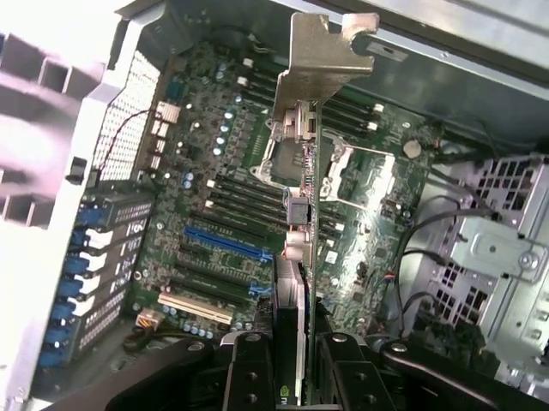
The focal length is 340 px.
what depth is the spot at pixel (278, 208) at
Approx. 38.2 centimeters

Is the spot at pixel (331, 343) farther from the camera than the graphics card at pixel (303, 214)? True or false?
False

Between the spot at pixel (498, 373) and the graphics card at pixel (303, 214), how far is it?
Approx. 29.6 centimeters

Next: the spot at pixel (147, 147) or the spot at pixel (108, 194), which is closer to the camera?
The spot at pixel (108, 194)

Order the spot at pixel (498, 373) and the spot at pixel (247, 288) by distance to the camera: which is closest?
The spot at pixel (498, 373)

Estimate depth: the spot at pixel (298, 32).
Approx. 9.3 centimeters

